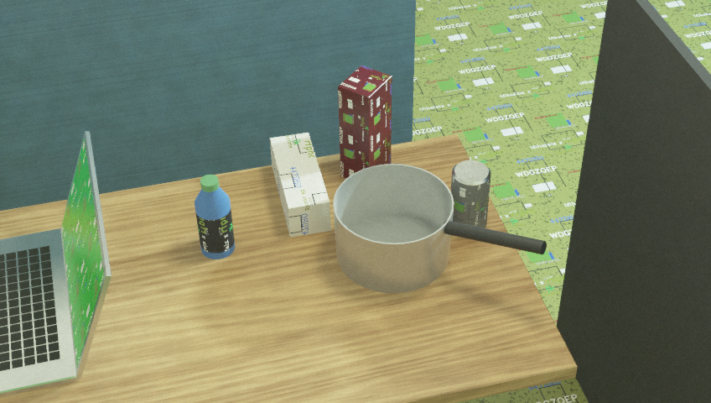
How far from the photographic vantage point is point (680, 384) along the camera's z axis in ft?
6.710

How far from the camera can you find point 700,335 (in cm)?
193.2

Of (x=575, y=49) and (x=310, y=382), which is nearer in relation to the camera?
(x=310, y=382)

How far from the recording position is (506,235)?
1762 millimetres

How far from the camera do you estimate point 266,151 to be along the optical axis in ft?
8.229

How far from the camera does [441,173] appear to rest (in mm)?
2084

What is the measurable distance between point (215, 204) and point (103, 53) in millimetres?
567

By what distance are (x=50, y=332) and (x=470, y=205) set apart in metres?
0.722

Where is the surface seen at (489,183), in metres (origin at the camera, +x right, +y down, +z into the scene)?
(0.227, -0.031, 1.899)

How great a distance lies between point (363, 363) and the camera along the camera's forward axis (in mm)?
1744

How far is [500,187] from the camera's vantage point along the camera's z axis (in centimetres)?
309.1

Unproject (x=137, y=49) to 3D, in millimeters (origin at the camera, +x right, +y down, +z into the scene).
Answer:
(-439, -307, 2256)

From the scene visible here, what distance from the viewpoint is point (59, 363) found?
1.736m

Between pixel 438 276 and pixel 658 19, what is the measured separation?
57.6 cm

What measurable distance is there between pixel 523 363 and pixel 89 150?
0.773 metres

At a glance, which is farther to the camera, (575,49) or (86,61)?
(575,49)

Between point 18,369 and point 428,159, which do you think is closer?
point 18,369

